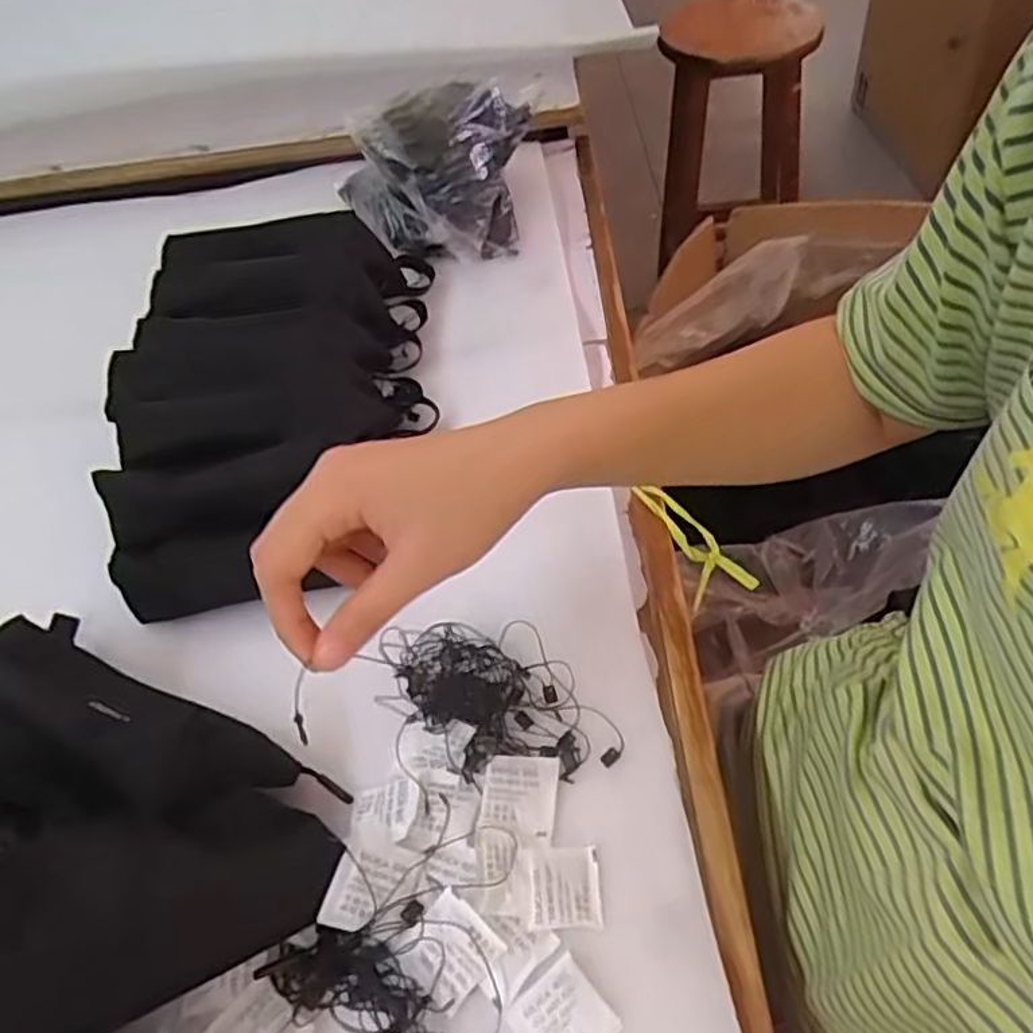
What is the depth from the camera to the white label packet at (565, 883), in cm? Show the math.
Opposite edges: (564, 847), (564, 930)
True size across the view ≈ 4.1 cm
Size in the image = 930 − 847 = 83 px
Focal length ≈ 780 px
Distance from the camera = focal length × true size / size in the image = 780 × 4.1 / 83 = 38.5 cm
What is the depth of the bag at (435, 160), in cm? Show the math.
Opposite edges: (339, 190), (509, 190)
True size across the view ≈ 15.4 cm
Size in the image = 509 − 339 = 170 px
Distance from the camera = focal length × true size / size in the image = 780 × 15.4 / 170 = 70.7 cm
